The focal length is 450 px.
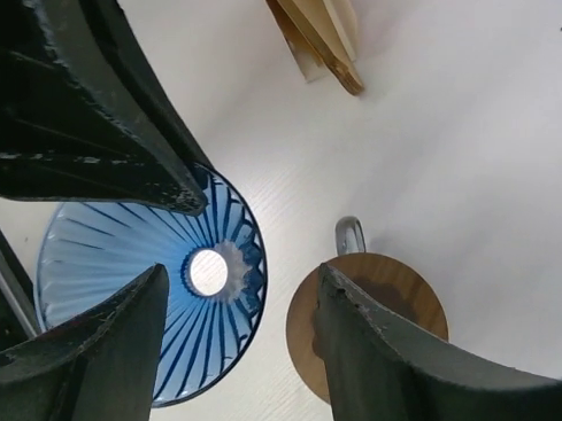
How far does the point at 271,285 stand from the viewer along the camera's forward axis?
41.5 centimetres

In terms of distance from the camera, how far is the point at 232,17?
490mm

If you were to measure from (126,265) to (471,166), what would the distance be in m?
0.302

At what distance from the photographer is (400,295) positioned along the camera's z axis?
0.280m

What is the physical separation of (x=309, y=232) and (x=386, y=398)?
1.104ft

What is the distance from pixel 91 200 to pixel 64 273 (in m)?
0.036

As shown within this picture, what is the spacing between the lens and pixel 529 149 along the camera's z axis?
0.375 m

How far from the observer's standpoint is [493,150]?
0.383 metres

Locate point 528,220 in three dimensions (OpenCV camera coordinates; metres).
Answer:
(0.195, 0.008, 0.365)

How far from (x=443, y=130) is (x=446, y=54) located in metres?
0.072

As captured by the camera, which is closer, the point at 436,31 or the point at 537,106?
the point at 537,106

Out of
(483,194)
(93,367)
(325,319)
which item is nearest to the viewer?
(93,367)

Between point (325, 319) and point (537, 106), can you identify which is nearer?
point (325, 319)

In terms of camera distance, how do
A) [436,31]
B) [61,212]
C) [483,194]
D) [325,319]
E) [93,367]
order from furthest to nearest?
[436,31], [483,194], [61,212], [325,319], [93,367]

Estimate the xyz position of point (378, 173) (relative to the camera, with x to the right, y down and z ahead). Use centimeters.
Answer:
(8.7, -3.3, 40.8)

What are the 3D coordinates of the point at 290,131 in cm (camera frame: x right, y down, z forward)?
(0.8, -7.7, 44.1)

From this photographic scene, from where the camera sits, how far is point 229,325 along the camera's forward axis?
0.170 meters

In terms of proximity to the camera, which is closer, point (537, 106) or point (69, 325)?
point (69, 325)

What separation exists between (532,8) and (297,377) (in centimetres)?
37.8

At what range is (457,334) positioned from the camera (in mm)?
363

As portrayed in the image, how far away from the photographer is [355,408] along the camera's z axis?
99mm

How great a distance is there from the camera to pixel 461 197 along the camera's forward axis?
38.3 centimetres
